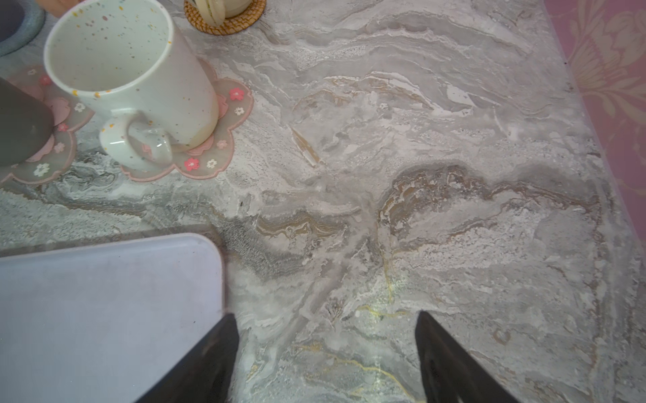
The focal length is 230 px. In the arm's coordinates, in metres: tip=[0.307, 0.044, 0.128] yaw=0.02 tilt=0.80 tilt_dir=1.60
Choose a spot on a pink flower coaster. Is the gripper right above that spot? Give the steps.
Pink flower coaster: pixel (209, 153)
Spot straight below the gripper: (323, 301)
Error right in the image ~ -0.122 m
Error up in the image ~ 0.137 m
Image right, in the arm's axes = (cos(yaw), sin(yaw)) = (cos(0.02), sin(0.02)) = (1.000, 0.020)
Image up, in the arm's axes = (-sin(yaw), cos(yaw)) = (-0.020, 1.000)
Move = error right * image right + error up * image up = -0.122 * (1.000, 0.020) + 0.137 * (-0.020, 1.000) = (-0.125, 0.135) m
New position = tip + move = (0.307, 0.044) + (-0.125, 0.135) = (0.182, 0.179) m
Distance to move = sqrt((-0.125)**2 + 0.135**2) = 0.184 m
Lined up (within 0.02 m)? 0.184 >= 0.02, so no
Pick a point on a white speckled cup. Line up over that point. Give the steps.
White speckled cup: pixel (126, 70)
Spot straight below the gripper: (323, 301)
Error right in the image ~ -0.185 m
Error up in the image ~ 0.193 m
Image right, in the arm's axes = (cos(yaw), sin(yaw)) = (cos(0.02), sin(0.02)) = (1.000, 0.020)
Image up, in the arm's axes = (-sin(yaw), cos(yaw)) = (-0.020, 1.000)
Move = error right * image right + error up * image up = -0.185 * (1.000, 0.020) + 0.193 * (-0.020, 1.000) = (-0.189, 0.189) m
New position = tip + move = (0.307, 0.044) + (-0.189, 0.189) = (0.118, 0.233) m
Distance to move = sqrt((-0.189)**2 + 0.189**2) = 0.267 m
Lined up to begin with (within 0.02 m)? 0.267 >= 0.02, so no
